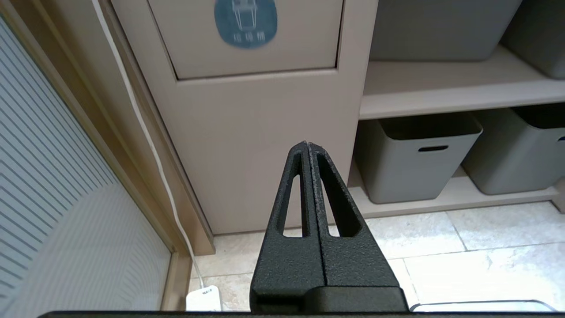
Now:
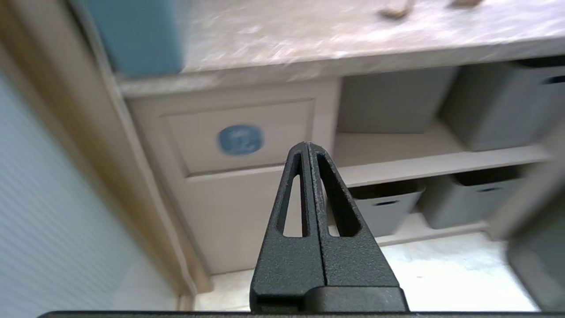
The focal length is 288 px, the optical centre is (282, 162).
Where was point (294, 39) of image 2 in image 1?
out of view
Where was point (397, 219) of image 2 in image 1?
[445, 174]
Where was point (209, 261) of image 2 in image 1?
[212, 216]
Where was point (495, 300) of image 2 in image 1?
out of view
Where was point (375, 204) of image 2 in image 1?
[418, 149]
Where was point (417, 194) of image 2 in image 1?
[472, 138]
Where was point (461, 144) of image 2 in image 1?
[536, 70]
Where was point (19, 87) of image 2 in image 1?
out of view
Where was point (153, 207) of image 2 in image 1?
[132, 116]
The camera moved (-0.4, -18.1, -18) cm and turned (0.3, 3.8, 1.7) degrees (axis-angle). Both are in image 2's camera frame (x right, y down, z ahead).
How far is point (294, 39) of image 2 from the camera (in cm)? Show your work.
Same point in image 1: out of view, so can't triangulate
Depth by eye ≈ 52.5 cm
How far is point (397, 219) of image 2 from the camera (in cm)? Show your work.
Same point in image 1: (445, 174)
Lens distortion: small
Corrected for the turn = (445, 174) rotated by (-0.3, -3.8, -1.7) degrees = (421, 171)
Disparity in y = 171 - 219 = -48 px
Pixels from centre = 171 - 162 = 9 px
Depth = (focal length * move down - pixels from centre * move ahead) / disparity = (288 * (-18.1) - 9 * (-18)) / (-48) = (-5212.8 - (-162)) / (-48) = -5050.8 / (-48) = 105.2 cm
